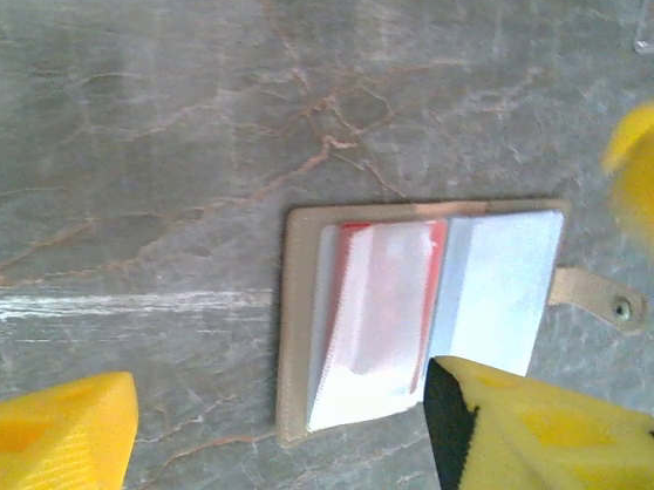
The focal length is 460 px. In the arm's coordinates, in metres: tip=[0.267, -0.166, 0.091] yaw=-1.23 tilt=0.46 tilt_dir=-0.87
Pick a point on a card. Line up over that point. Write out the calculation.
Card: pixel (385, 303)
Spot straight below the gripper: (183, 248)
Error right in the image: about 0.082 m
Error up in the image: about -0.037 m
Image right, in the arm's axes = (cos(yaw), sin(yaw)) = (cos(-1.23), sin(-1.23)) = (0.334, -0.942)
Image up, in the arm's axes = (-sin(yaw), cos(yaw)) = (0.942, 0.334)
Move = error right * image right + error up * image up = 0.082 * (0.334, -0.942) + (-0.037) * (0.942, 0.334) = (-0.007, -0.090) m
Target = tip + move = (0.267, -0.166) + (-0.007, -0.090) = (0.260, -0.256) m
Length of the move = sqrt((-0.007)^2 + (-0.090)^2) = 0.090 m
Lined up already (within 0.02 m)? 0.090 >= 0.02, so no
